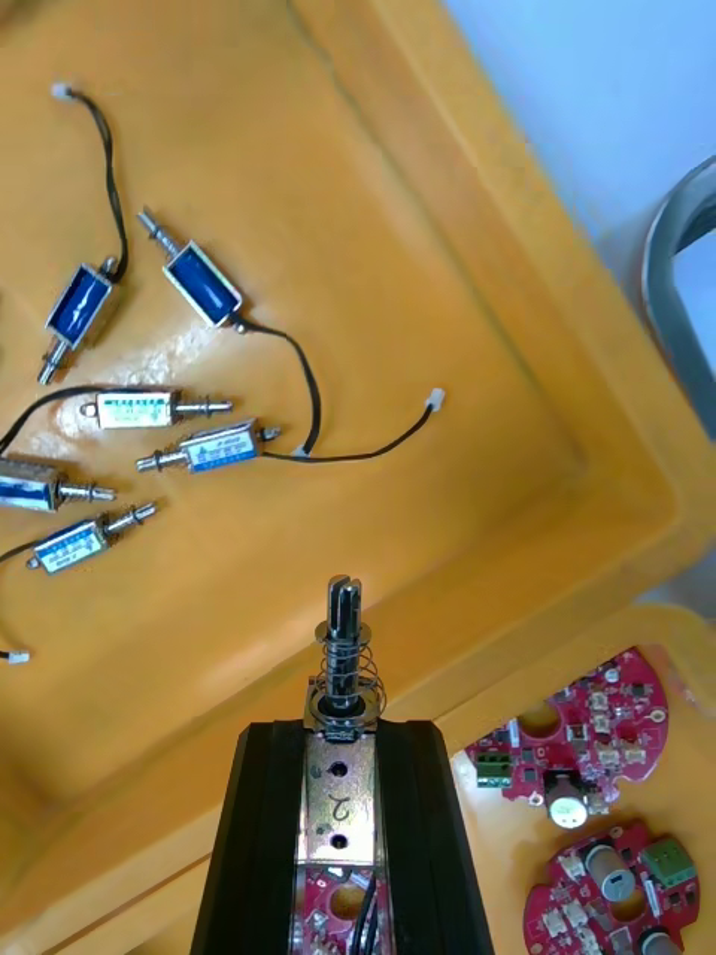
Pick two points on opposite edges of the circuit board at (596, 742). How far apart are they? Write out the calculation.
True size ≈ 8.6 cm
Edges: (507, 797), (666, 700)
Apparent size = √((666 - 507)² + (797 - 700)²) = 186 px
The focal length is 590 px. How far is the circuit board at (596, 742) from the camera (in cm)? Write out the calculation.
Depth = focal length · true size / apparent size = 590 · 8.6 / 186 = 27.3 cm
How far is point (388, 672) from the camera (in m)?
0.213
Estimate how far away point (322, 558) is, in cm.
25.7
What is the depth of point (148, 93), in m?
0.218
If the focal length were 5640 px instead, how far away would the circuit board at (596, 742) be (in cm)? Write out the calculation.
Depth = focal length · true size / apparent size = 5640 · 8.6 / 186 = 260.8 cm
